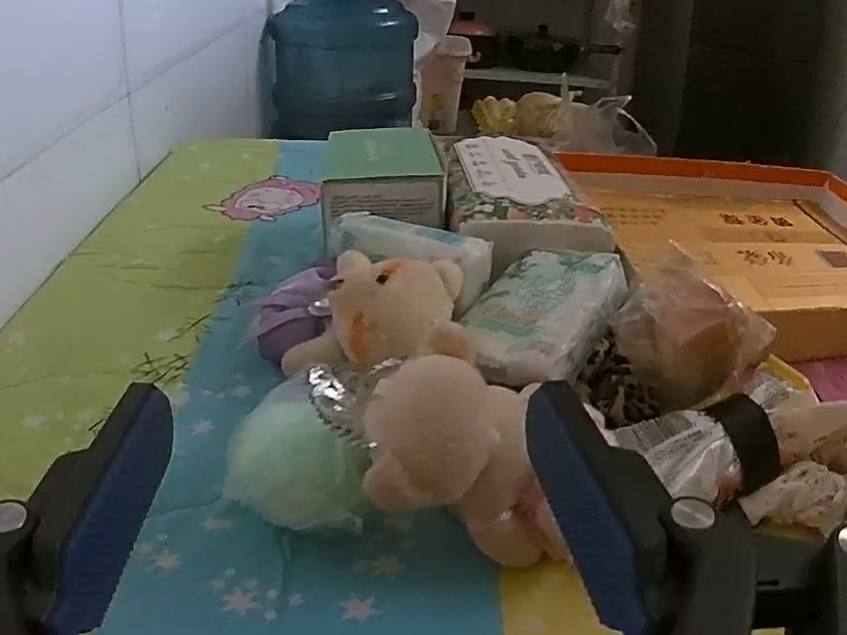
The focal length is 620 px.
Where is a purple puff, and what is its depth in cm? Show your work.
Position in the image: (295, 311)
Opposite edges: (257, 345), (328, 284)
Span in the image = √((328 - 257)² + (345 - 284)²) = 94 px
Physical span ≈ 4.2 cm
Depth = focal length · physical span / span in the image = 620 · 4.2 / 94 = 27.7 cm
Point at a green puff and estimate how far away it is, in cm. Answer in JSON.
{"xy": [290, 467], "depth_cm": 17.5}
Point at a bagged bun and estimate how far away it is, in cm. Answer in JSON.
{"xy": [691, 332], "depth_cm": 21.6}
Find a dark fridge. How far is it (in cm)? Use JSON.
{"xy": [731, 10], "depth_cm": 162.8}
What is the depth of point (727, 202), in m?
0.449
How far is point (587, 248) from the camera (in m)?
0.294
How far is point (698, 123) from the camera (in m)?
1.802
